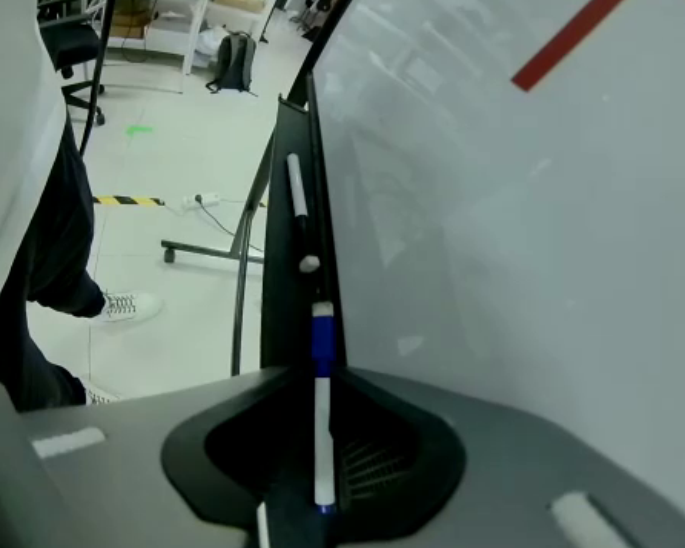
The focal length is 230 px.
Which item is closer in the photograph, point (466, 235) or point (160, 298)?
point (466, 235)

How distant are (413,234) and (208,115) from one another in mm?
1581

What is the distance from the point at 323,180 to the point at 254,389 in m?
0.166

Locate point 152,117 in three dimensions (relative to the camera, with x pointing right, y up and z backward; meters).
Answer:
(-1.038, 0.848, -0.857)

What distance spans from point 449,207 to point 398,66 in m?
0.114

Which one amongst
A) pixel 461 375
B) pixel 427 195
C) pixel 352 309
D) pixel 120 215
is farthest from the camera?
pixel 120 215

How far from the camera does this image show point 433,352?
85mm

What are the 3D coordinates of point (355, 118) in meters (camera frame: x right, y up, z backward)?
(0.012, 0.120, -0.157)

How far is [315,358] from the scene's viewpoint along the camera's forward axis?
119 millimetres

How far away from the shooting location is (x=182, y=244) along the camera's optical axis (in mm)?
725

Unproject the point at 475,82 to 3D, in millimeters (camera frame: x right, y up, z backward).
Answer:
(60, 80, -74)

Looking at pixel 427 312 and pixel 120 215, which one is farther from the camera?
pixel 120 215

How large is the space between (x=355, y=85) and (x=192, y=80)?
5.939 ft

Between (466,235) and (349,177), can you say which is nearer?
(466,235)

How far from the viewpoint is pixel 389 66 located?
0.126 meters

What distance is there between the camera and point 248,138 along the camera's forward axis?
1.169 m

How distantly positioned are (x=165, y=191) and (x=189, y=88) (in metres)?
0.929

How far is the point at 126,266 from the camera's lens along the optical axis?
0.630 metres

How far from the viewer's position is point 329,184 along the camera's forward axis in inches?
7.08

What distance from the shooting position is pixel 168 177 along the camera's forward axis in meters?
0.825

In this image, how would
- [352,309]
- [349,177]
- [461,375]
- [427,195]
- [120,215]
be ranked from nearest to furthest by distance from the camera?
[461,375] → [427,195] → [352,309] → [349,177] → [120,215]

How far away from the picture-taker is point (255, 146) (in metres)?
1.177

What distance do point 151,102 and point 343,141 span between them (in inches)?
62.35
